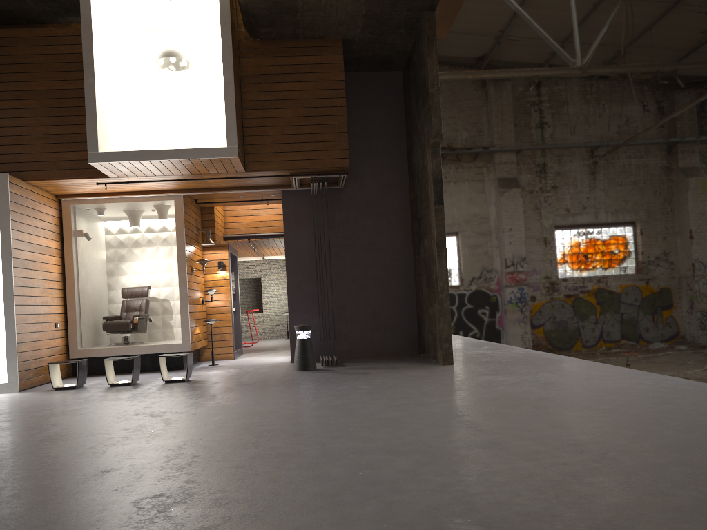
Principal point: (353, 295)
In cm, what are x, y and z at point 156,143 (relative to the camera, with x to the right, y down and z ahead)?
(-322, -249, 998)

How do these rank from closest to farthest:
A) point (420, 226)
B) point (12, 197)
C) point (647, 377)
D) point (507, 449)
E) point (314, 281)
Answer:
point (507, 449) → point (647, 377) → point (12, 197) → point (420, 226) → point (314, 281)

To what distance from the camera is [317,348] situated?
1072 centimetres

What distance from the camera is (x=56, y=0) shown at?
913 cm

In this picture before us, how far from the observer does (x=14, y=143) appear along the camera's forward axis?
29.8 feet

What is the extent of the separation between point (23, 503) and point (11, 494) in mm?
252

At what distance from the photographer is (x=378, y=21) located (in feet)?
29.4

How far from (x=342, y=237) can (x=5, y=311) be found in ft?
17.5

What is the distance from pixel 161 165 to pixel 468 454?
6545mm

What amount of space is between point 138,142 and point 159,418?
5.87 m

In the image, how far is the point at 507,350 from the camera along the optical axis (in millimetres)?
10628

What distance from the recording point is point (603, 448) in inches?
145

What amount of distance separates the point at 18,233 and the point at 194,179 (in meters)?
2.61

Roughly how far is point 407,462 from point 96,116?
22.6 ft

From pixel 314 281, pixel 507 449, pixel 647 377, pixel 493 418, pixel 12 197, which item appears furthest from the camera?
pixel 314 281

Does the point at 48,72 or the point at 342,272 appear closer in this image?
the point at 48,72

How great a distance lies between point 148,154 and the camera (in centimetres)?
828

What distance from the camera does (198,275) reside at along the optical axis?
11558 millimetres

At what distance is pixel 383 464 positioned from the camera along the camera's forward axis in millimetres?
3604

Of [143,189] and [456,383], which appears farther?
[143,189]

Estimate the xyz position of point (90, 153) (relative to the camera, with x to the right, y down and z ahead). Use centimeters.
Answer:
(-355, -191, 823)

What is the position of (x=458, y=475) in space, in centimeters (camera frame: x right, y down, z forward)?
(57, 97, 330)

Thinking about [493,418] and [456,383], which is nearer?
[493,418]
